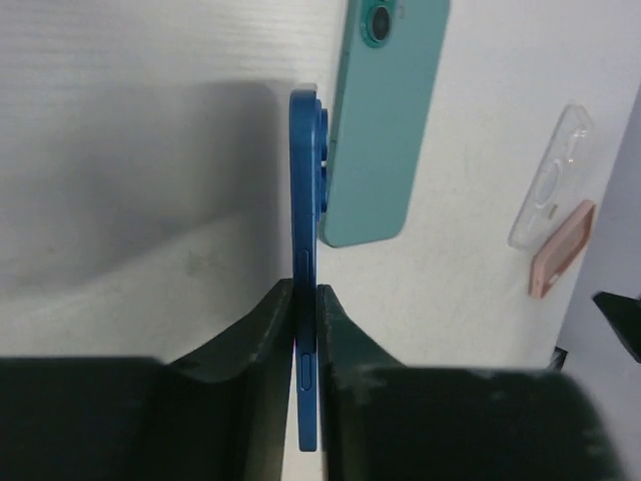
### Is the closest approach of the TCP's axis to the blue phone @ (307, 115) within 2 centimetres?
no

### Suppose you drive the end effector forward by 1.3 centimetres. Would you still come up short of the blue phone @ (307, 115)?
yes

